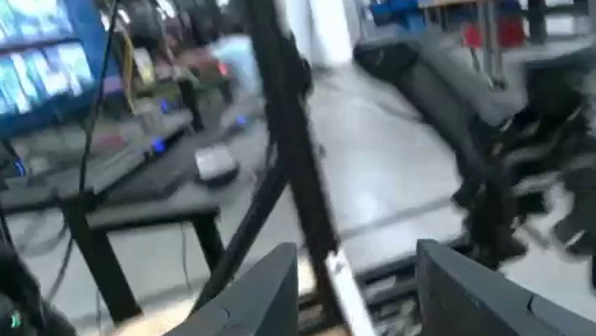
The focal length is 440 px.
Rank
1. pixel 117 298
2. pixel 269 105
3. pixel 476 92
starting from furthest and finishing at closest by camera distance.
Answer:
pixel 117 298 → pixel 476 92 → pixel 269 105

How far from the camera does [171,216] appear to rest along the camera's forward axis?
888 millimetres

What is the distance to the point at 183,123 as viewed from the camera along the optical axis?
4.288ft

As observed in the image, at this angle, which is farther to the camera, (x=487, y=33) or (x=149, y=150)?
(x=487, y=33)

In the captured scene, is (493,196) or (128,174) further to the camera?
(128,174)

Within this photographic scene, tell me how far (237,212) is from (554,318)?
824 millimetres

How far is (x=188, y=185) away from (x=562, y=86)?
30.11 inches

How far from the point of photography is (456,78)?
513 mm

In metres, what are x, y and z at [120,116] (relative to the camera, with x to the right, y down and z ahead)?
(-0.543, -0.156, 1.374)

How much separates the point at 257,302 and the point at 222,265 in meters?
0.443

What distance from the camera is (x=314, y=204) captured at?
1.601 ft

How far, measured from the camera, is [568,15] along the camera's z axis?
3.324m

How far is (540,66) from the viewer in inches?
16.19

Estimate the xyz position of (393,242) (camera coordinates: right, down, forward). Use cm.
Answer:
(46.4, 36.1, 211.7)

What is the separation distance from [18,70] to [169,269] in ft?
4.013

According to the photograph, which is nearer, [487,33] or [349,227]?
[349,227]

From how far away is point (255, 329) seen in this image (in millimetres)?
64

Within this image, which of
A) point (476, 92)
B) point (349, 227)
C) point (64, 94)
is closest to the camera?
point (476, 92)

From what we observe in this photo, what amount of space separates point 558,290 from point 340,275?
1.532 metres

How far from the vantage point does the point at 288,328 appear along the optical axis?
8.9cm

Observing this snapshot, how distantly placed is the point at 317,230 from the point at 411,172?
7.922 feet

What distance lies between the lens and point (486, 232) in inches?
22.93

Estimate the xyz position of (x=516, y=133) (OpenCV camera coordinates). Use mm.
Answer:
(231, -37, 458)
